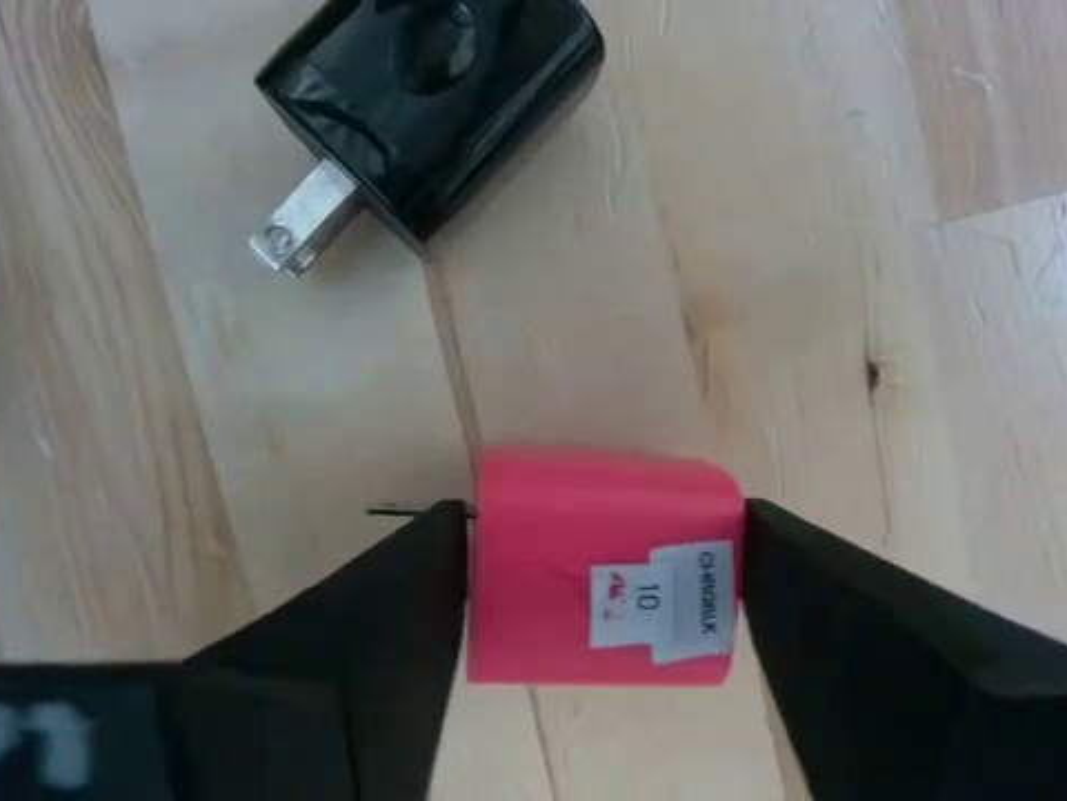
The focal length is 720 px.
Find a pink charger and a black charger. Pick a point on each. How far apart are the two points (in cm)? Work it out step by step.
Pink charger: at (605, 597), depth ≈ 10.1 cm
Black charger: at (412, 85), depth ≈ 9.4 cm
Difference across the image ≈ 7.3 cm
Depth difference = 10.1 - 9.4 = 0.7 cm
Straight-line distance = √(difference across the image² + depth difference²) = √(7.3² + 0.7²) = 7.3 cm
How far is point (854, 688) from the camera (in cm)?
7.4
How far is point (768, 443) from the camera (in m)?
0.135
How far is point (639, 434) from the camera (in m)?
0.133
